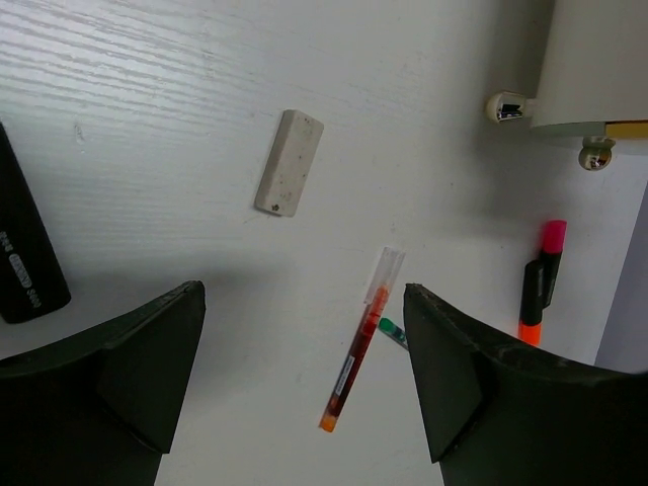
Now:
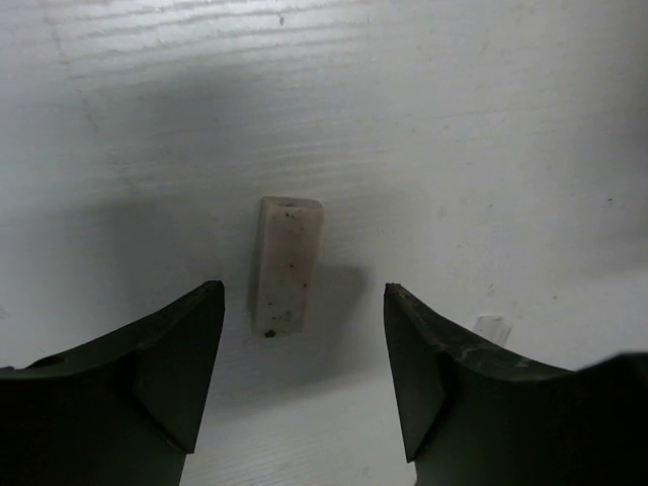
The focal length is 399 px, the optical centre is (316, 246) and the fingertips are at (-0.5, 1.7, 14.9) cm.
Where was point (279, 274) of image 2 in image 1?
[291, 160]
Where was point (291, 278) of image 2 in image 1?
[297, 166]
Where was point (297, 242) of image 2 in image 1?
[307, 140]
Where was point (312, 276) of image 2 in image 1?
[309, 169]
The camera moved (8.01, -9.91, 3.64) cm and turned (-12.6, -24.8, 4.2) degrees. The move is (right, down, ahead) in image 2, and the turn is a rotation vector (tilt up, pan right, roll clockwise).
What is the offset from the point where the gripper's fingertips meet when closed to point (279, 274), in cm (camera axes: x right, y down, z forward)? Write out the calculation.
Same point in image 1: (291, 160)
Lens distortion: small
Corrected for the turn = (291, 160) rotated by (12.6, 24.8, -4.2) degrees = (466, 46)
Parallax in y = 46 - 274 = -228 px
Pixels from centre = 46 - 246 = -200 px
Depth = (focal length * move down - pixels from centre * move ahead) / parallax = (399 * (-9.91) - (-200) * 3.64) / (-228) = (-3954.09 - (-728)) / (-228) = -3226.09 / (-228) = 14.1 cm
Right of the camera = (x - centre x) * depth / focal length = (279 - 316) * 14.1 / 399 = -1.3 cm
Down from the camera = (y - centre y) * depth / focal length = (274 - 246) * 14.1 / 399 = 1.0 cm
From the fingertips = (right, down, depth) - fingertips = (-1.3, 1.0, 14.1) - (-0.5, 1.7, 14.9) = (-0.8, -0.7, -0.8) cm
Is that point where the fingertips would close? maybe
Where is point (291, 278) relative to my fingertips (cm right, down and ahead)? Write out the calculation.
Same point in image 1: (297, 166)
Lens distortion: small
Corrected for the turn = (297, 166) rotated by (12.6, 24.8, -4.2) degrees = (473, 52)
Parallax in y = 52 - 278 = -226 px
Pixels from centre = 52 - 246 = -194 px
Depth = (focal length * move down - pixels from centre * move ahead) / parallax = (399 * (-9.91) - (-194) * 3.64) / (-226) = (-3954.09 - (-706.16)) / (-226) = -3247.93 / (-226) = 14.4 cm
Right of the camera = (x - centre x) * depth / focal length = (291 - 316) * 14.4 / 399 = -0.9 cm
Down from the camera = (y - centre y) * depth / focal length = (278 - 246) * 14.4 / 399 = 1.2 cm
From the fingertips = (right, down, depth) - fingertips = (-0.9, 1.2, 14.4) - (-0.5, 1.7, 14.9) = (-0.4, -0.5, -0.5) cm
Is that point where the fingertips would close? yes
